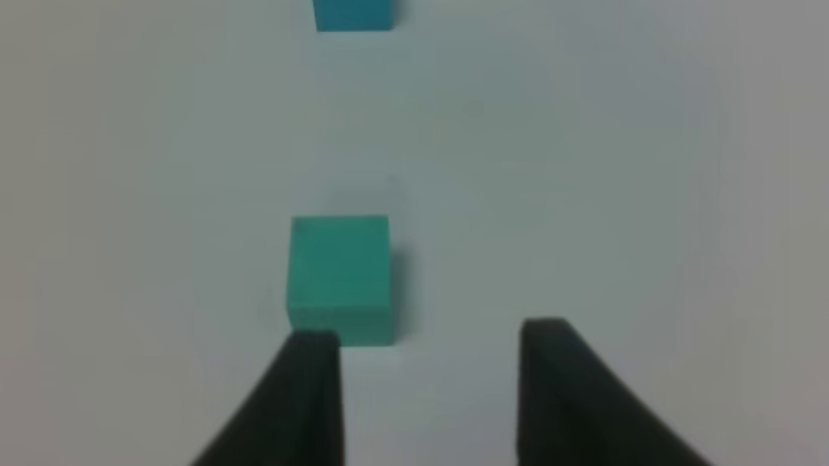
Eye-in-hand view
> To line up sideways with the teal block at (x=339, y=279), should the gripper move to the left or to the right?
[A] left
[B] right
A
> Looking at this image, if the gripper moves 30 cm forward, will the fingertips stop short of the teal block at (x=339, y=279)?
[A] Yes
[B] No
B
